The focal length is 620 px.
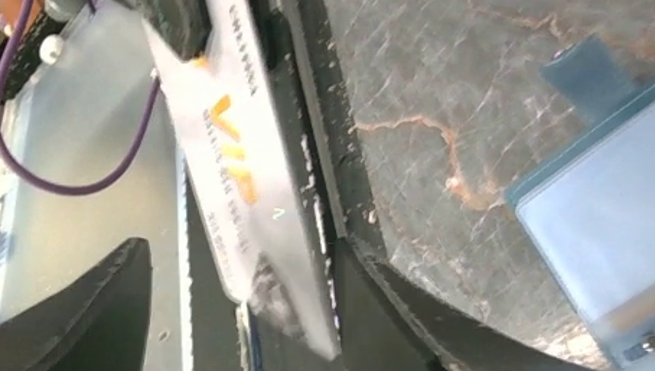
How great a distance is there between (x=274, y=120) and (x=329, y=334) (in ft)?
0.166

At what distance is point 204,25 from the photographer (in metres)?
0.129

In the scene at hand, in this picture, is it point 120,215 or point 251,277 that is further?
point 120,215

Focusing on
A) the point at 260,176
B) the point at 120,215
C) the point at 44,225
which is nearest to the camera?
the point at 260,176

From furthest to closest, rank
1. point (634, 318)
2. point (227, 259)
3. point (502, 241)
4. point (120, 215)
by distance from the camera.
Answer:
point (120, 215) → point (502, 241) → point (634, 318) → point (227, 259)

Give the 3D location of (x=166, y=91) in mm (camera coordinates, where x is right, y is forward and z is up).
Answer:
(-40, 152, 23)

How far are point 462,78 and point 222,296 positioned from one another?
186 mm

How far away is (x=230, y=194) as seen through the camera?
0.150 metres

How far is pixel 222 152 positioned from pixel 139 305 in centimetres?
4.1

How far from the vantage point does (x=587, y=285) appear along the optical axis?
22.4 cm

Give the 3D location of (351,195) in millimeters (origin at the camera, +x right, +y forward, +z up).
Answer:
(12, 338, -5)

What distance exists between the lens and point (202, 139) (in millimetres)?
149

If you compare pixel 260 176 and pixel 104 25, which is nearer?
pixel 260 176

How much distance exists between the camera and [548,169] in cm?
25.6

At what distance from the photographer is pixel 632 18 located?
25.9 cm

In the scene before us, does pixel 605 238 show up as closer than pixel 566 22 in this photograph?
Yes

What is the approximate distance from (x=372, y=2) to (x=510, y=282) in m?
0.195

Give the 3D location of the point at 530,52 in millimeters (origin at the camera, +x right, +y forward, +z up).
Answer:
(88, 287, 59)

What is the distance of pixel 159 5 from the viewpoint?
131 mm

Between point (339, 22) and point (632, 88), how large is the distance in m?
0.194

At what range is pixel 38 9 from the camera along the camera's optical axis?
860 millimetres

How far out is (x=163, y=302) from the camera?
16.56 inches

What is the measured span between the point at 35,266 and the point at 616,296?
1.850 ft
